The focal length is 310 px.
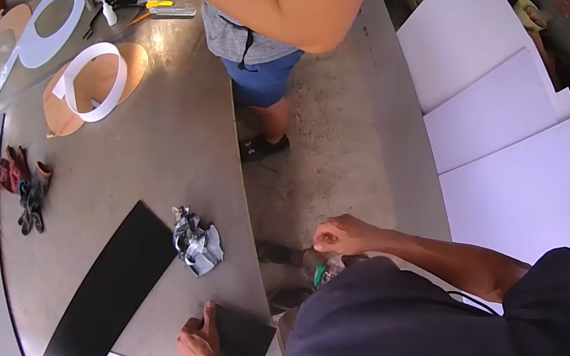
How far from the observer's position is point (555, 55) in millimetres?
771

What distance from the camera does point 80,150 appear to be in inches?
25.76

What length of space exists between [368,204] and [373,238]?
3.321ft

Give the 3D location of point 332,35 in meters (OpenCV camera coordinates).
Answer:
(0.056, -0.182, 0.358)

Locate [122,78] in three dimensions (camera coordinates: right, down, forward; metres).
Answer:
(-0.426, -0.243, 0.675)

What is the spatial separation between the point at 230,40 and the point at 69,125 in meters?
0.50

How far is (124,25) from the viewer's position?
752 mm

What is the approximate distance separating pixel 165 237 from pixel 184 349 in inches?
9.51

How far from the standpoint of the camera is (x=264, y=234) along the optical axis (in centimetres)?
139.5

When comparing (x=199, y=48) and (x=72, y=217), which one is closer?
(x=72, y=217)

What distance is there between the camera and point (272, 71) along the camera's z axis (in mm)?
674

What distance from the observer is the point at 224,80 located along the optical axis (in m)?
0.73

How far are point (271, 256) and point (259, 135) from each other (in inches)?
22.03

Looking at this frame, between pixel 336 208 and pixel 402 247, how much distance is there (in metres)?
1.01

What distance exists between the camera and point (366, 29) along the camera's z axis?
1.55m

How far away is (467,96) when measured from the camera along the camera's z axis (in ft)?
3.23

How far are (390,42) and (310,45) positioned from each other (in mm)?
1241

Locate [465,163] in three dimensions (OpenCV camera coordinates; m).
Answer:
(0.709, -0.057, 1.061)

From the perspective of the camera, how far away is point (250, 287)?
616 millimetres
